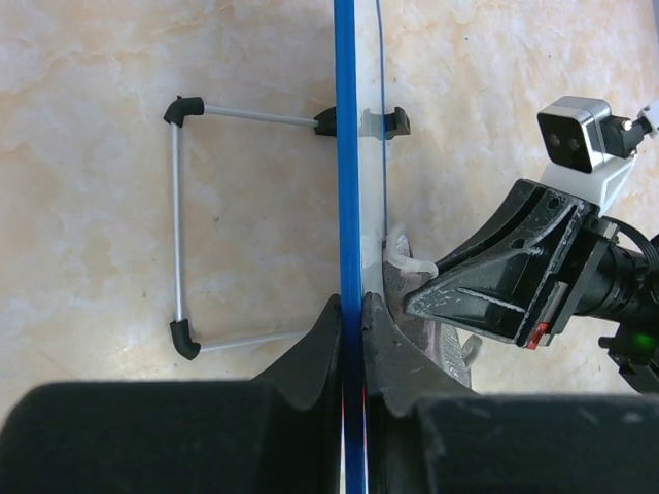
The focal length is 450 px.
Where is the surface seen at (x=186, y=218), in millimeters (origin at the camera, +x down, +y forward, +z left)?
(-18, 286, 90)

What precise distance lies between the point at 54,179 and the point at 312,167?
0.160 metres

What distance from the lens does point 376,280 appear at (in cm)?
28.5

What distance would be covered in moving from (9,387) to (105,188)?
0.117 m

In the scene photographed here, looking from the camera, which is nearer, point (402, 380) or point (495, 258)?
point (402, 380)

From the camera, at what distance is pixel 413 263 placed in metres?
0.270

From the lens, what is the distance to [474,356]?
38.6 centimetres

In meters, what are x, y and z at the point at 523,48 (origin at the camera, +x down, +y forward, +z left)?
(-0.202, 0.439, -0.198)

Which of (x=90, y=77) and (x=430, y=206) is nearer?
(x=90, y=77)

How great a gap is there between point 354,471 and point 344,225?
6.5 cm

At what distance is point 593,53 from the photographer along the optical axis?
0.500m

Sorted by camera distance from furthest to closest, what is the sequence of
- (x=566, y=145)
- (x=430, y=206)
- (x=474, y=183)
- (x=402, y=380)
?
(x=474, y=183) → (x=430, y=206) → (x=566, y=145) → (x=402, y=380)

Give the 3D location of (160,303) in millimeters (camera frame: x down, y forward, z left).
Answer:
(34, 279, 104)

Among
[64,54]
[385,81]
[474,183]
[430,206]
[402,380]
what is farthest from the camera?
[474,183]

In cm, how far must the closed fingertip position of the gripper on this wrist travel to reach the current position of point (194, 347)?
17.2

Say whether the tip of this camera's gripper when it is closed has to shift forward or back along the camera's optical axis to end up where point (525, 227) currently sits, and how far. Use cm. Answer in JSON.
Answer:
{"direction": "forward", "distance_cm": 11.8}

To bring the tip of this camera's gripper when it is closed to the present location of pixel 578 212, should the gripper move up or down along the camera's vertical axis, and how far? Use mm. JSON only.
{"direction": "up", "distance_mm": 40}

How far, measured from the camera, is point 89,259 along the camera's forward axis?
261mm

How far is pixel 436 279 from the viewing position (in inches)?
10.64

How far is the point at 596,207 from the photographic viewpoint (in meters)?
0.263

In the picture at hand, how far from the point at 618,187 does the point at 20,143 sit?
344 millimetres

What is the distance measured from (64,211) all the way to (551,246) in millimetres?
284

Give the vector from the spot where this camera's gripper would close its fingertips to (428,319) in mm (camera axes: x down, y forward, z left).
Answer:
(26, 126, -53)

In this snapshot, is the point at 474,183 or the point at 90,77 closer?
the point at 90,77

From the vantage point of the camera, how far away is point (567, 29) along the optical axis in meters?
0.475

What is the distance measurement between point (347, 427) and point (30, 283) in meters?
0.215

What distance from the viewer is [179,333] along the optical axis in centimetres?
28.0
